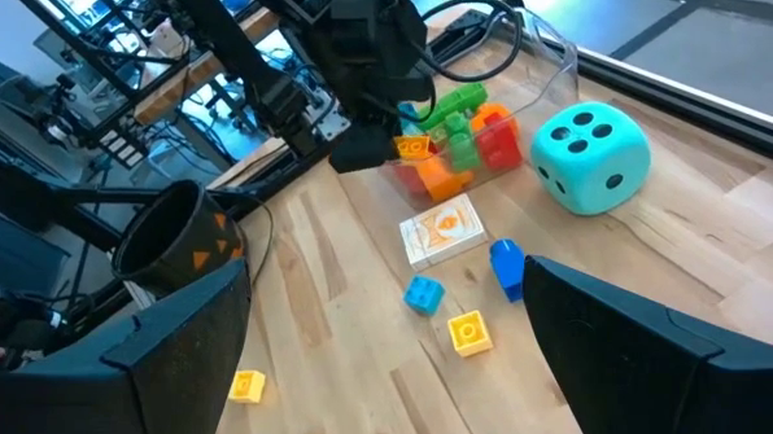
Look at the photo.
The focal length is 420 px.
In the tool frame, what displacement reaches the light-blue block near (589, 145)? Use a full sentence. The gripper should go 203 mm right, 25 mm down and 285 mm forward.
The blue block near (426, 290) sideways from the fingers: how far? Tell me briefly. 64 mm right, approximately.
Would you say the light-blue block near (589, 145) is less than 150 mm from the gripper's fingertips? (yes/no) No
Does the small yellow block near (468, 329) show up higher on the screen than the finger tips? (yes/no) No.
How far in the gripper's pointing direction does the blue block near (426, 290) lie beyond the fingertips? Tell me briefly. Approximately 298 mm.
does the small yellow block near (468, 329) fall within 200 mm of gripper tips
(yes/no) No
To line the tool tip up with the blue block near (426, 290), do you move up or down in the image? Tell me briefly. Down, as the camera sees it.
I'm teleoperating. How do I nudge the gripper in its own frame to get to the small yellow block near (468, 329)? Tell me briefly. You'd move 97 mm right, 195 mm down and 242 mm forward.
